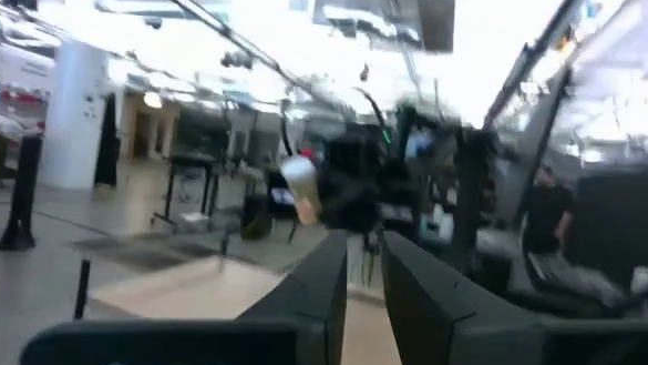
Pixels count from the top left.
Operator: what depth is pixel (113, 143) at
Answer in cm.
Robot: The camera is 397 cm from pixel (113, 143).
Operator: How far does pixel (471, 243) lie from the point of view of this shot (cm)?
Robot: 68 cm from the camera.
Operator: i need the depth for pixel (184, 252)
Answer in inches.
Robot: Looks like 113 in.
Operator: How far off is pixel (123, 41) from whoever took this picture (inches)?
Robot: The camera is 158 in from pixel (123, 41).
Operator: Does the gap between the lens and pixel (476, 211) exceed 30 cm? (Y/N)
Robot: Y
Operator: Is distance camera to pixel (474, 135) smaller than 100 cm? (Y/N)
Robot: Y
